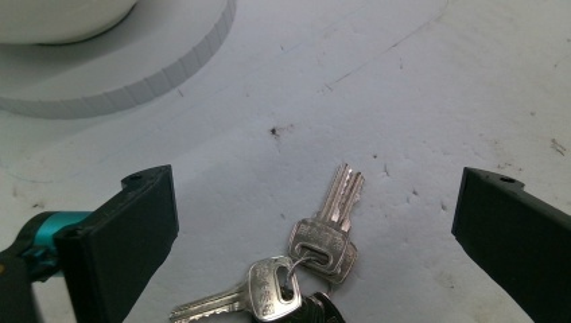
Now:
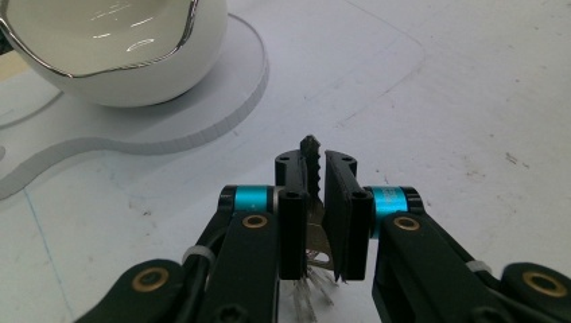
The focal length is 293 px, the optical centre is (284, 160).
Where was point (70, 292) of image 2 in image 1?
out of view
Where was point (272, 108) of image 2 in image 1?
[235, 60]
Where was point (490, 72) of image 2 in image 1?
[534, 26]
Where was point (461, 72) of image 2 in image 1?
[494, 24]
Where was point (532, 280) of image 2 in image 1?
on the gripper
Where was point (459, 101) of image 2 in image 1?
[491, 64]
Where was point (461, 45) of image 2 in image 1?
out of view
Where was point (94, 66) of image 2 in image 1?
out of view
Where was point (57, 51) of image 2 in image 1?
out of view
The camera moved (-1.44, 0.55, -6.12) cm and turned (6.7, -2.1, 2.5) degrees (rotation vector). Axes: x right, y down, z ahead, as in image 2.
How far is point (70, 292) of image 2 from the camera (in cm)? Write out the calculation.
Same point in image 1: out of view, so can't triangulate
Estimated depth ≈ 16.8 cm
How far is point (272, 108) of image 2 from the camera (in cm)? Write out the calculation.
Same point in image 1: (235, 60)
Lens distortion: small
With the camera's turn undone = (235, 60) rotated by (-6.7, 2.1, -2.5) degrees = (244, 99)
Parallax in x = 244 − 272 = -28 px
Pixels from centre = 244 − 284 = -40 px
Depth = (focal length × move right − pixels from centre × move ahead) / parallax = (293 × (-1.44) − (-40) × (-6.12)) / (-28) = (-421.92 − 244.8) / (-28) = -666.72 / (-28) = 23.8 cm
